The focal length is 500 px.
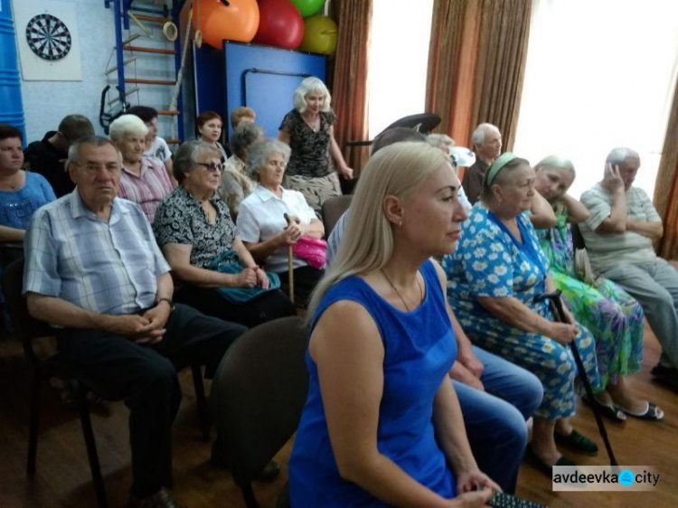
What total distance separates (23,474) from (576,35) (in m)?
4.57

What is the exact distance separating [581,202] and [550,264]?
1.57 feet

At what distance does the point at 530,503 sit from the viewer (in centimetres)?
104

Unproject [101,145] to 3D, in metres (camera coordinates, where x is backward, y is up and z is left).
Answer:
(-1.81, 0.39, 0.85)

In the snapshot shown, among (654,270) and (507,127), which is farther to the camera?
(507,127)

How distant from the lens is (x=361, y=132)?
17.9 feet

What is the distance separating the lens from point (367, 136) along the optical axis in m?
5.44

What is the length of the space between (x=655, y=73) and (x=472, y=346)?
3.19 meters

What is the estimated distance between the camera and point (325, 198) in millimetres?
3701

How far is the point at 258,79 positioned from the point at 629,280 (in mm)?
3827

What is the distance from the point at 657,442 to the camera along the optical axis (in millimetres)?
2145

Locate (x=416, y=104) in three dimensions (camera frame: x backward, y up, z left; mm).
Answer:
(-5102, 1512, -781)

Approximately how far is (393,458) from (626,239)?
7.54 feet

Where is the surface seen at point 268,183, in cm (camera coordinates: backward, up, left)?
(-261, 37, 36)

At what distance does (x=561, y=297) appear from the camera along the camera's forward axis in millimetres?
2209

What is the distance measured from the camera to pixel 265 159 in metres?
2.56

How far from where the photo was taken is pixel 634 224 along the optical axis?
2711mm

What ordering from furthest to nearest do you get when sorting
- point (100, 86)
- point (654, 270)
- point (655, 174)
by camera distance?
point (100, 86) → point (655, 174) → point (654, 270)

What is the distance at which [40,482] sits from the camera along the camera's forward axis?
1.77 meters

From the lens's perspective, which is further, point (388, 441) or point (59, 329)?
point (59, 329)

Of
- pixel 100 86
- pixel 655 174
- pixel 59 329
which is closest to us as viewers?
pixel 59 329

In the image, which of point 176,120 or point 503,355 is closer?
point 503,355

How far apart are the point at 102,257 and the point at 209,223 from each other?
1.78ft
